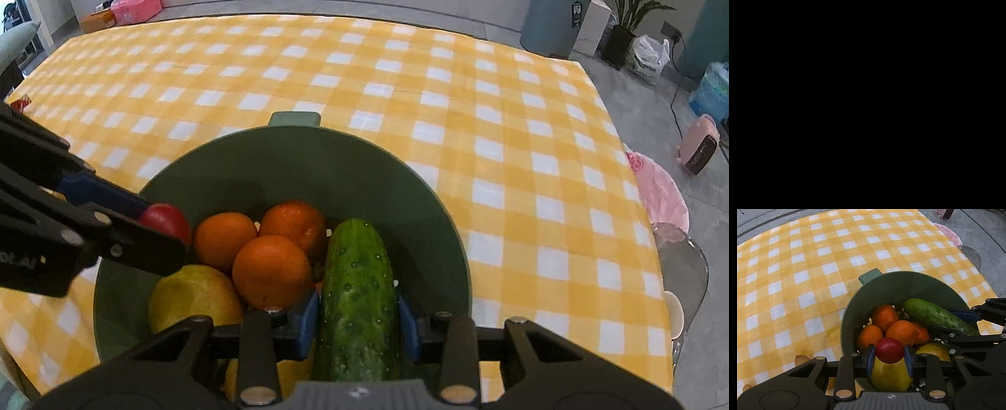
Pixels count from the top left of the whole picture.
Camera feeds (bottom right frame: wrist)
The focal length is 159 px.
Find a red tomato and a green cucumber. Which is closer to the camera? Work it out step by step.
Red tomato: at (889, 350), depth ≈ 14.6 cm
Green cucumber: at (933, 315), depth ≈ 22.0 cm
Compare the depths: 14.6 < 22.0
Closer to the camera: red tomato
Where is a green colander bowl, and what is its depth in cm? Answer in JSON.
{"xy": [890, 284], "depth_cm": 23.5}
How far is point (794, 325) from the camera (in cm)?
23.2
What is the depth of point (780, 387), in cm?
5.5
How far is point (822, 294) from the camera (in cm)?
26.9
